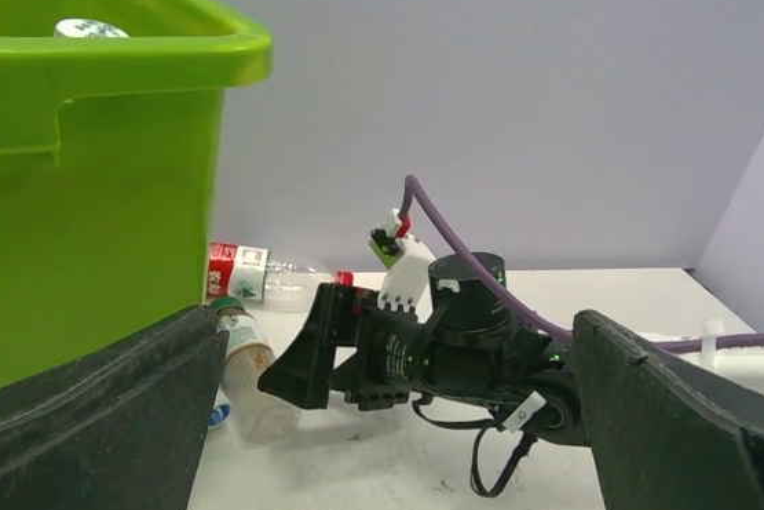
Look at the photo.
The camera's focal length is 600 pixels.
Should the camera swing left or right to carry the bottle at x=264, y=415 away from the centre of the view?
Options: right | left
right
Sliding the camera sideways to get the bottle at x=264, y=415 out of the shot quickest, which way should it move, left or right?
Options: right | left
right
